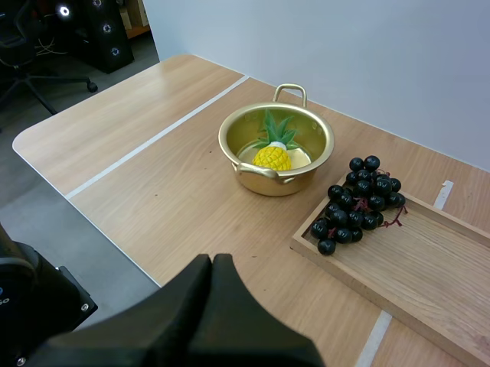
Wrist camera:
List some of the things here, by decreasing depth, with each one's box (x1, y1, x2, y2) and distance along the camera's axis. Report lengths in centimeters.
- gold metal pot: [218, 83, 335, 196], 48.1 cm
- yellow toy pineapple: [253, 109, 298, 171], 41.9 cm
- black grape bunch: [310, 155, 407, 255], 38.4 cm
- wooden tray: [292, 193, 490, 367], 35.1 cm

